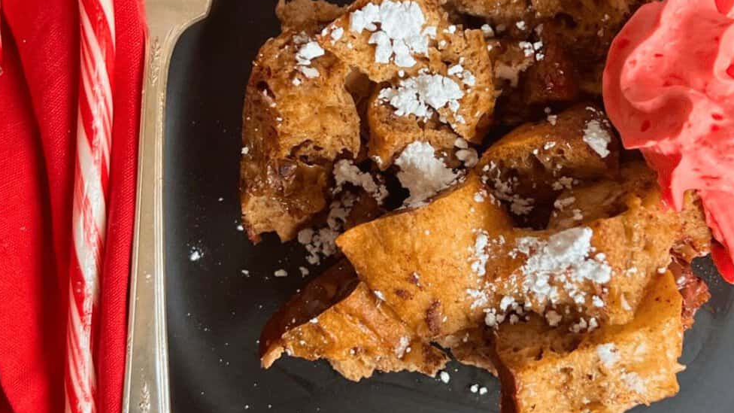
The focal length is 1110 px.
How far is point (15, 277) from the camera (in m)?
0.35
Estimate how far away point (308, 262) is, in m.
0.37
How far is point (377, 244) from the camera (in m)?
0.31
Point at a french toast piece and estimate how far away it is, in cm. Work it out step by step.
Position in the image: (511, 262)
Edge pixels: (355, 265), (668, 256)
Size in pixels = √((668 − 355)² + (265 − 256)²) = 313 px
Actual size ≈ 8.8 cm
Distance from the camera = focal length × actual size ÷ size in pixels = 1110 × 8.8 ÷ 313 = 31.2 cm
